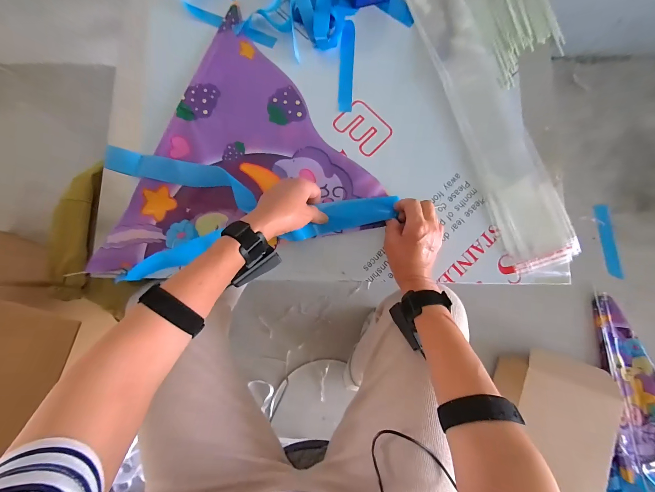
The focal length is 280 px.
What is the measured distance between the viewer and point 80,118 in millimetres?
1078

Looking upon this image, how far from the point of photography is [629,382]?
0.784m

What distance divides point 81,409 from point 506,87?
0.692m

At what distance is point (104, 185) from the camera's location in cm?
48.8

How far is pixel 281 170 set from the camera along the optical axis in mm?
482

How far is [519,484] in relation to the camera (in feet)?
0.726

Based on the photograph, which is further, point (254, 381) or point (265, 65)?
point (254, 381)

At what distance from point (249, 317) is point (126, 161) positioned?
548mm

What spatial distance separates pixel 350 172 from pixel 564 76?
101.6 cm

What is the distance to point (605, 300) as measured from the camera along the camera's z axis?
824mm

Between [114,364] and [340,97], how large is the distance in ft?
1.614

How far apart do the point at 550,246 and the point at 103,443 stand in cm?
59.0

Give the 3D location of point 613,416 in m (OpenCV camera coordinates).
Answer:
(0.754, 0.449, 0.740)

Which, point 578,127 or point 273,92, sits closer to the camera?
point 273,92

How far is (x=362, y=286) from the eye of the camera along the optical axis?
90.0 cm

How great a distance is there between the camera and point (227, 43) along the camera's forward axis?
51.1cm

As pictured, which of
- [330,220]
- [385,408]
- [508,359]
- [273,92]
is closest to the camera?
[385,408]

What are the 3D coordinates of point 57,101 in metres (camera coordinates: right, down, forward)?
(-0.983, -0.526, 1.022)

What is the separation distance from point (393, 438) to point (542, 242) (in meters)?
0.372

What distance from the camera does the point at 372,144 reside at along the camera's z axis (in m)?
0.485

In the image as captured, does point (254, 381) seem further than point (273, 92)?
Yes

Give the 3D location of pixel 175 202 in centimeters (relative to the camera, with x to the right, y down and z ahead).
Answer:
(-26.0, -7.5, 48.1)

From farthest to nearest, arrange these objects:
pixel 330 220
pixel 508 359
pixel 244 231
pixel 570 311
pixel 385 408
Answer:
pixel 570 311, pixel 508 359, pixel 330 220, pixel 385 408, pixel 244 231
